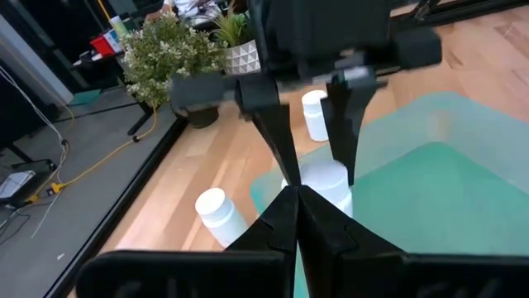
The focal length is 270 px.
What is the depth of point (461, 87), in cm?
39.8
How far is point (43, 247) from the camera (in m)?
1.81
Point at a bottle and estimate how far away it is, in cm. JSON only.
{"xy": [223, 220], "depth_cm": 28.9}
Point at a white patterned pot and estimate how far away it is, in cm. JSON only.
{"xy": [241, 54], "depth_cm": 50.6}
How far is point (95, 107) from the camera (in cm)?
379.0
